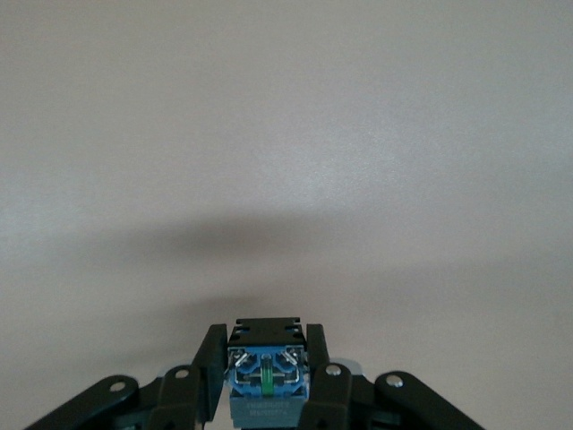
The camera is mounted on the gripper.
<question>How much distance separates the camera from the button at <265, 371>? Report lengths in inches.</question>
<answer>6.1 inches.</answer>
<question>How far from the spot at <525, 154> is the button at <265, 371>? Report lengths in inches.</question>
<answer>9.6 inches.</answer>
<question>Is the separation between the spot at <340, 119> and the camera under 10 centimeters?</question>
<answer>No.</answer>
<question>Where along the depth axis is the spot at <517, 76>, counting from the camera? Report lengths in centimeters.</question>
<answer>25.3 centimeters.</answer>
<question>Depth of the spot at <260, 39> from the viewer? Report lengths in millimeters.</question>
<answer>251 millimeters.</answer>
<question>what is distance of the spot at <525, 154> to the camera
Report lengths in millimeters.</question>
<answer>256 millimeters.</answer>
